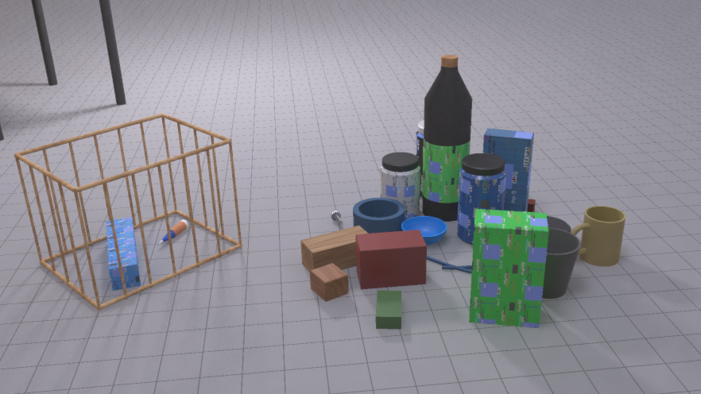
Which is nearer to us in this shot, the block at x=331, y=249 or pixel x=233, y=206? block at x=331, y=249
please estimate depth for pixel x=456, y=217
I need it in centimeters. Leave out the unit. 138
Which one's further back, pixel x=477, y=144 or pixel x=353, y=223? pixel x=477, y=144
If I'm looking through this camera, how far away is pixel x=379, y=253, in centimeters? Leave out the unit. 114
Could you estimate how far pixel x=393, y=261 is from the camera, in centimeters? Leave out the unit. 115
From this vantage point, how far off is pixel x=448, y=71, in centimeters? Leave out the unit. 128
